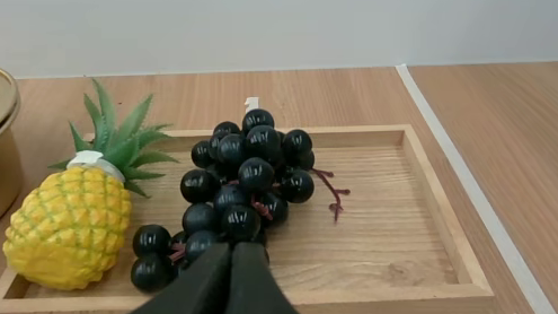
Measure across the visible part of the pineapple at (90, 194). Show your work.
Real span ≈ 13.4 cm
Edge pixels: (37, 282), (151, 95)
Span in pixels = √((151 - 37)² + (282 - 95)²) = 219 px
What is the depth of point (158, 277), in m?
0.22
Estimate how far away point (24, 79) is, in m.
0.48
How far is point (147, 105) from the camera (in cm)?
30.3
